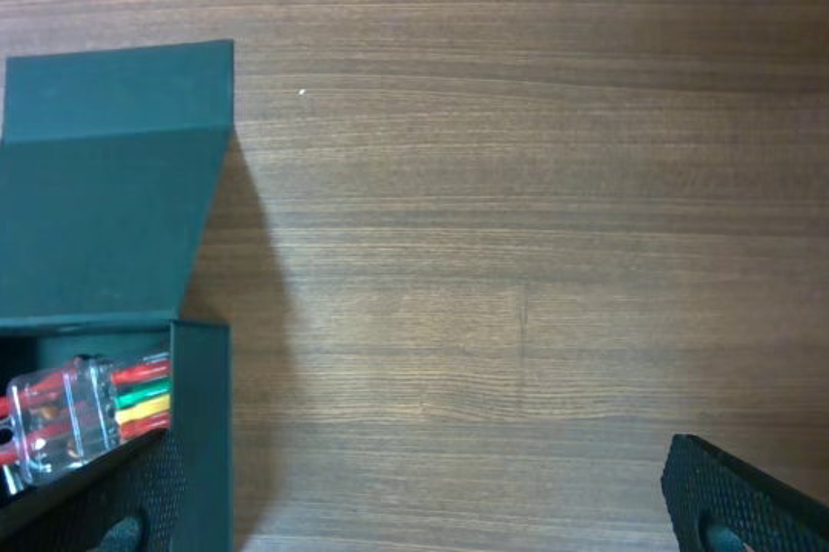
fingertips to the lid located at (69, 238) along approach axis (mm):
258
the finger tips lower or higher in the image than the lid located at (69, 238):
lower
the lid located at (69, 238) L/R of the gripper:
left
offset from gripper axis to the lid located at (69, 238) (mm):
left by 256; down by 52
